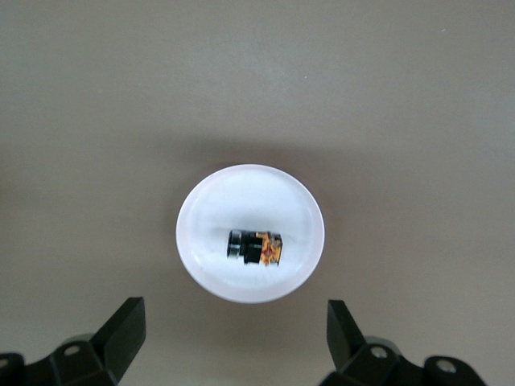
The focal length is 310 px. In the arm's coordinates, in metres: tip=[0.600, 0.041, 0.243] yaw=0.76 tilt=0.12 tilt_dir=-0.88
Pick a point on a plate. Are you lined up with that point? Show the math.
Plate: at (250, 197)
Going straight down, the gripper lands at: (250, 198)
Error right in the image ≈ 0.000 m
Error up in the image ≈ 0.001 m
Image right, in the arm's axes = (cos(yaw), sin(yaw)) = (cos(0.76), sin(0.76)) = (0.725, 0.689)
Image up, in the arm's axes = (-sin(yaw), cos(yaw)) = (-0.689, 0.725)
Move = error right * image right + error up * image up = 0.000 * (0.725, 0.689) + 0.001 * (-0.689, 0.725) = (-0.001, 0.001) m
New position = tip + move = (0.600, 0.041) + (-0.001, 0.001) = (0.599, 0.042) m
Distance to move = sqrt((-0.001)^2 + 0.001^2) = 0.001 m
Lined up (within 0.02 m)? 0.001 < 0.02, so yes
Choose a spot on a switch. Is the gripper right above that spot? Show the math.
Switch: at (256, 248)
Going straight down, the gripper lands at: (250, 198)
Error right in the image ≈ 0.007 m
Error up in the image ≈ -0.056 m
Image right, in the arm's axes = (cos(yaw), sin(yaw)) = (cos(0.76), sin(0.76)) = (0.725, 0.689)
Image up, in the arm's axes = (-sin(yaw), cos(yaw)) = (-0.689, 0.725)
Move = error right * image right + error up * image up = 0.007 * (0.725, 0.689) + (-0.056) * (-0.689, 0.725) = (0.044, -0.036) m
New position = tip + move = (0.600, 0.041) + (0.044, -0.036) = (0.644, 0.005) m
Distance to move = sqrt(0.044^2 + (-0.036)^2) = 0.057 m
Lined up (within 0.02 m)? 0.057 >= 0.02, so no
